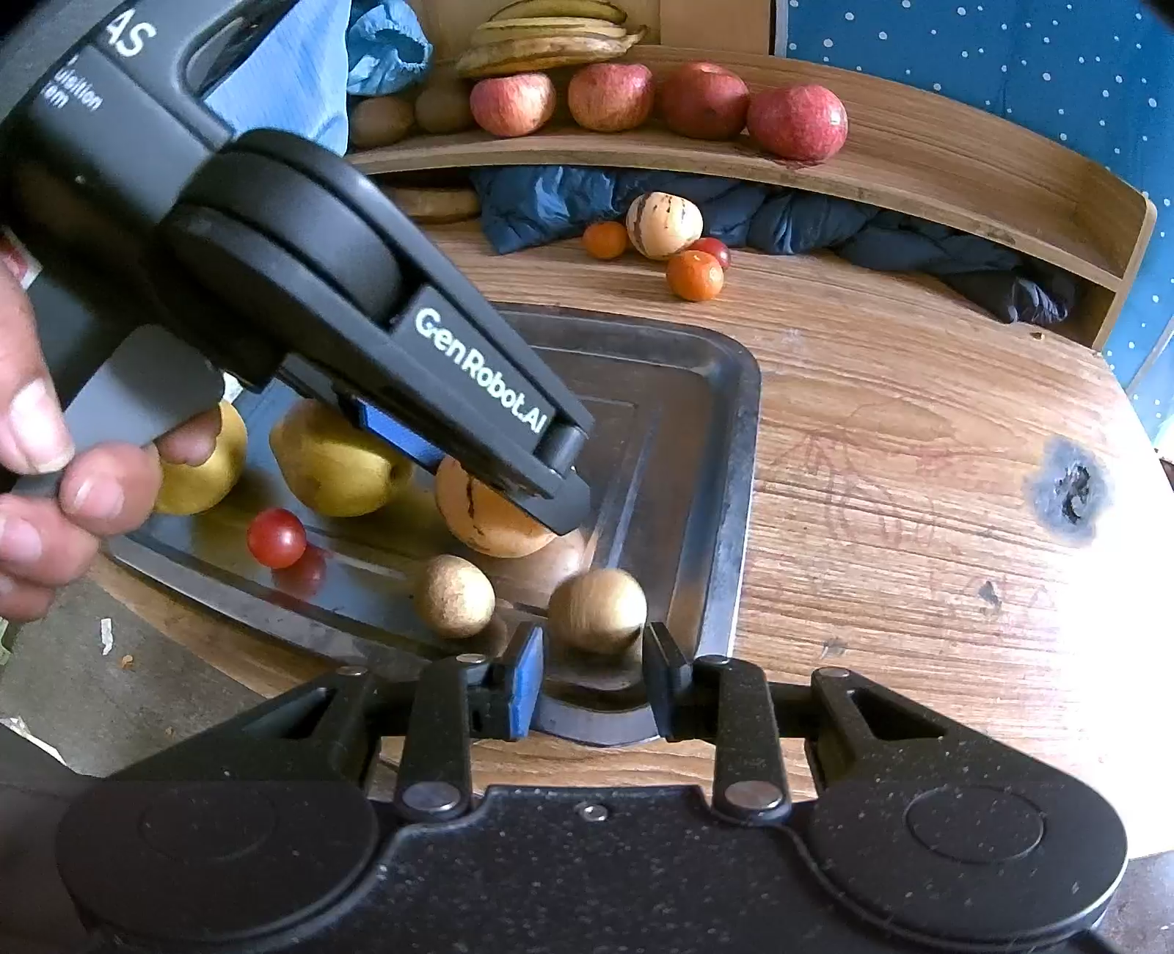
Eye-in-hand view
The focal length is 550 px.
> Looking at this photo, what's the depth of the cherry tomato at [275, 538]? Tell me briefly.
Measured from the camera, the cherry tomato at [275, 538] is 0.187 m away.
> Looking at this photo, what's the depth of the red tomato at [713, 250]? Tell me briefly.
Measured from the camera, the red tomato at [713, 250] is 0.308 m away.
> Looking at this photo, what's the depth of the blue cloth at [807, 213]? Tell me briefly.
Measured from the camera, the blue cloth at [807, 213] is 0.314 m away.
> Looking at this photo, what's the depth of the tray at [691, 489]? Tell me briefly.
Measured from the camera, the tray at [691, 489] is 0.216 m away.
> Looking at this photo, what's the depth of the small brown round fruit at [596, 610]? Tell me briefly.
Measured from the camera, the small brown round fruit at [596, 610] is 0.139 m away.
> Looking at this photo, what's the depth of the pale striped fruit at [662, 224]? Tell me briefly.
Measured from the camera, the pale striped fruit at [662, 224] is 0.299 m away.
